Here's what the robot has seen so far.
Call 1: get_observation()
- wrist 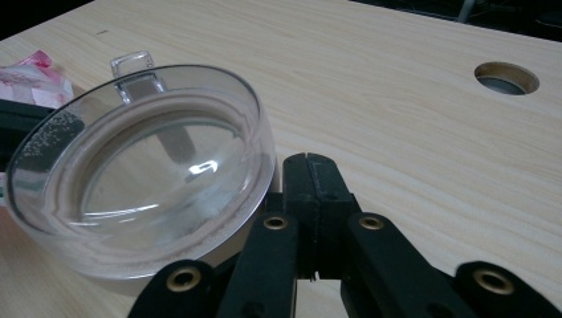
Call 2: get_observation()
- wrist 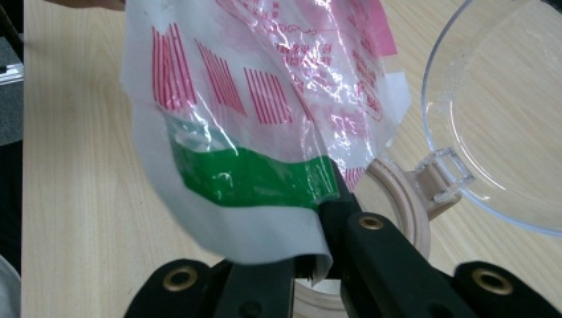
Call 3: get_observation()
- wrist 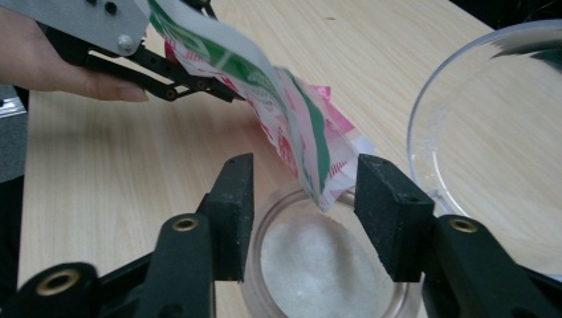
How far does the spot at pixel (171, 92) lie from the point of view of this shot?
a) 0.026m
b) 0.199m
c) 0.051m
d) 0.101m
b
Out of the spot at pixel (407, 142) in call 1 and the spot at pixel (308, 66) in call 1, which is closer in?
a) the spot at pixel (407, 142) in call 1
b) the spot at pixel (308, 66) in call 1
a
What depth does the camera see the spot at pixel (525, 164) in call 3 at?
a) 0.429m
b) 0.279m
b
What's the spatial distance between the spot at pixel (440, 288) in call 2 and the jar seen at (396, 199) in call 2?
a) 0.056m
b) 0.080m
b
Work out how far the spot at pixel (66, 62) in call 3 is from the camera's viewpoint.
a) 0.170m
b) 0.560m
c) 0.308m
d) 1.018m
a
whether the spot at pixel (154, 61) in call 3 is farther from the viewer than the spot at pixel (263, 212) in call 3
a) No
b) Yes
b
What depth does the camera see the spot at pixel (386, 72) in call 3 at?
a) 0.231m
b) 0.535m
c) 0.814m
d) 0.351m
d
